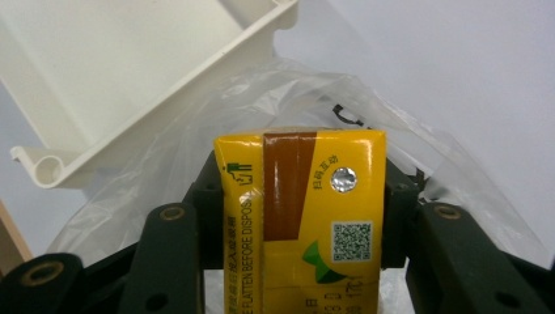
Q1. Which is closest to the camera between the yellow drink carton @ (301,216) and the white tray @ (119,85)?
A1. The yellow drink carton

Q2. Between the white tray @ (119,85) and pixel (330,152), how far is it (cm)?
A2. 24.4 cm

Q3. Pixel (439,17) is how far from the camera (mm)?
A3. 247 mm

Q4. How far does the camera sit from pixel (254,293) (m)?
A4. 0.077 m

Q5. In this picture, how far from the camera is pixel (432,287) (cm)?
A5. 6.4 cm

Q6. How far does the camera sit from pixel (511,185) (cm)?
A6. 22.2 cm

